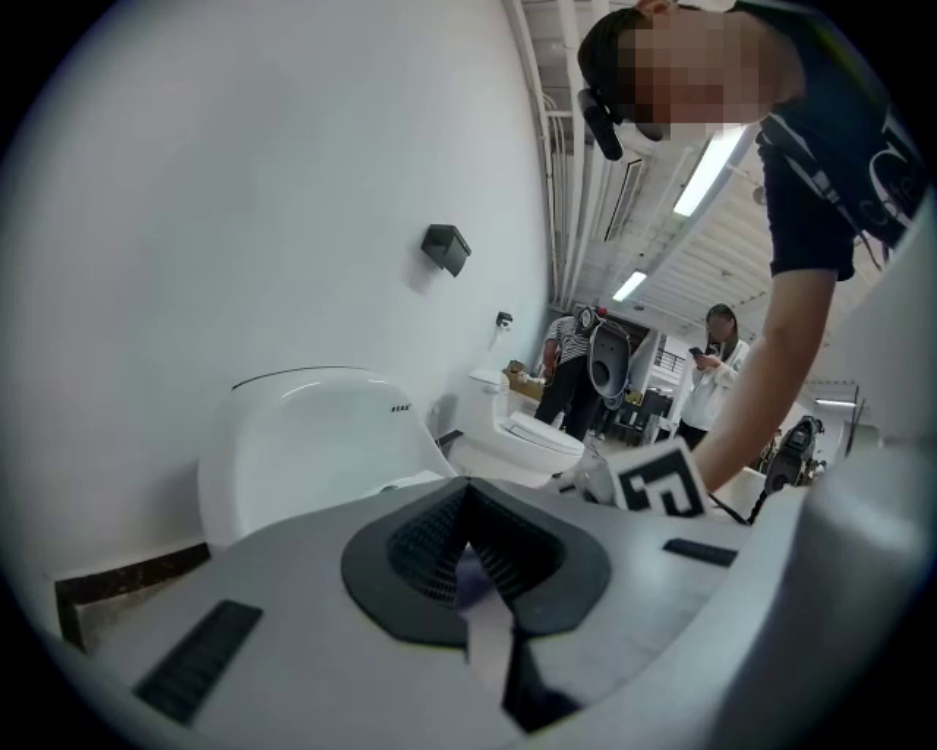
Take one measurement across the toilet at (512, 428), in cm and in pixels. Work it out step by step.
Real size ≈ 67.0 cm
Endpoints: (456, 419), (577, 440)
Apparent size = √((577 - 456)² + (440 - 419)²) = 123 px
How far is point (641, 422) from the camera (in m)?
3.411
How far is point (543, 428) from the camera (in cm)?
113.7
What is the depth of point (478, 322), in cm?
140.6
